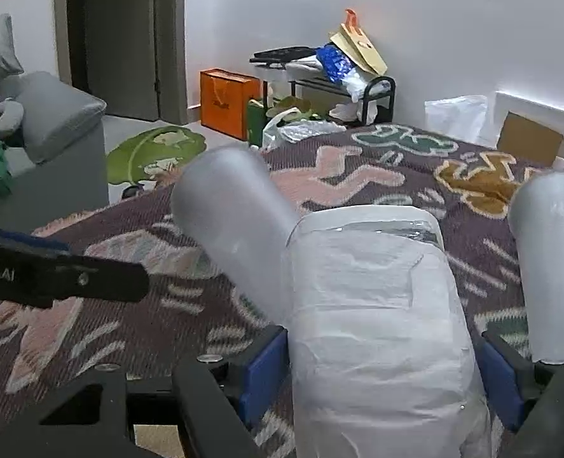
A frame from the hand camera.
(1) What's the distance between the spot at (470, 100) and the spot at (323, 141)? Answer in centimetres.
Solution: 121 cm.
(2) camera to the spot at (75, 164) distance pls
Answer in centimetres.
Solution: 150 cm.
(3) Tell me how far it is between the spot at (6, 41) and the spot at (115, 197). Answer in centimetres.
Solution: 90 cm.
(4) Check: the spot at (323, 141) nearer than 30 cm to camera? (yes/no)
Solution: No.
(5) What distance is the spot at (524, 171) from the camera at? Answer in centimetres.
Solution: 50 cm.
